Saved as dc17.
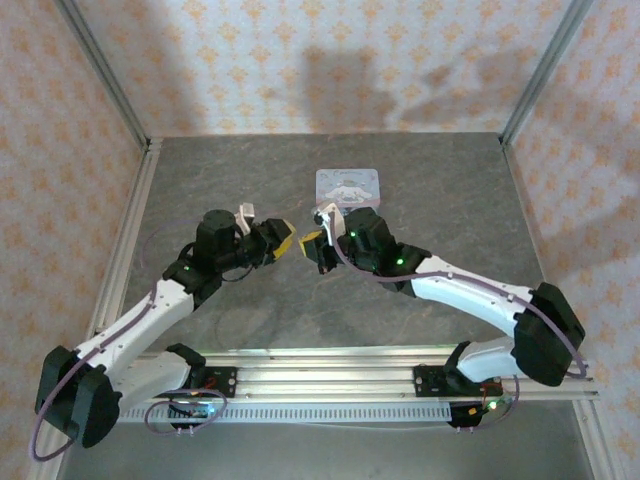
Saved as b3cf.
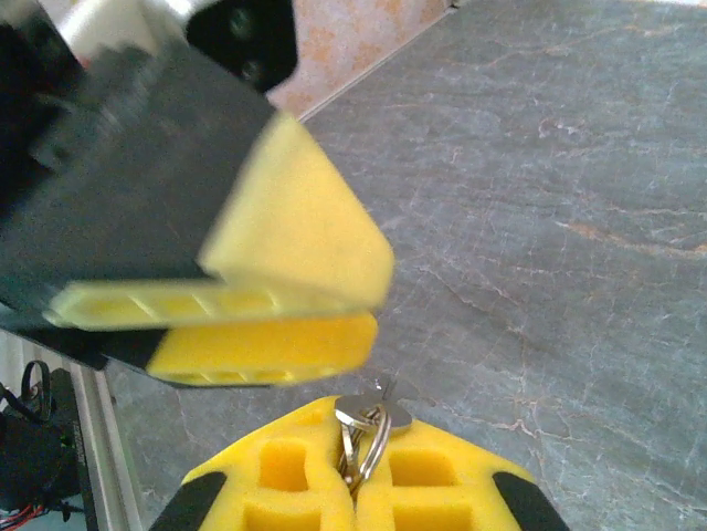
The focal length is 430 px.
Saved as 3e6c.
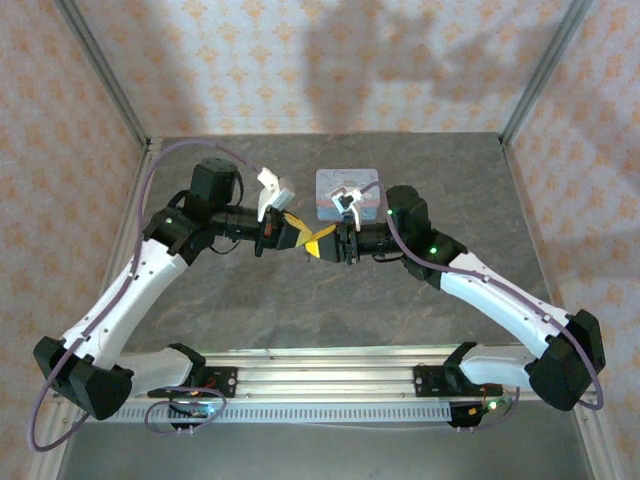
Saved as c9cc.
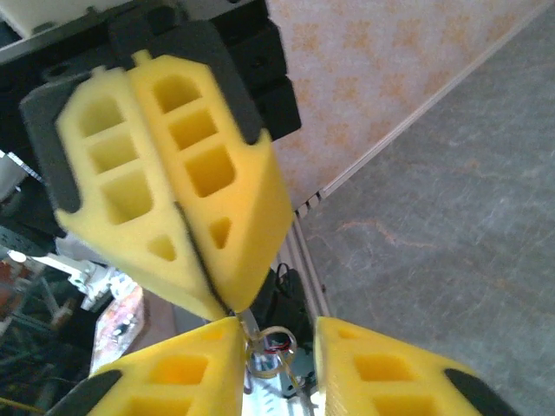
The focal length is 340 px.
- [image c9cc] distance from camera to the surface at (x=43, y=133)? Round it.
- Roughly 8 cm.
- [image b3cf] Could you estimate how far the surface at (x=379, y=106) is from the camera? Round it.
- Approximately 54 cm.
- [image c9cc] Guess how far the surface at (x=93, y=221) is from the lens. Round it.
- 7 cm.
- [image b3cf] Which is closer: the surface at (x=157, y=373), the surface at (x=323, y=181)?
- Should be the surface at (x=323, y=181).
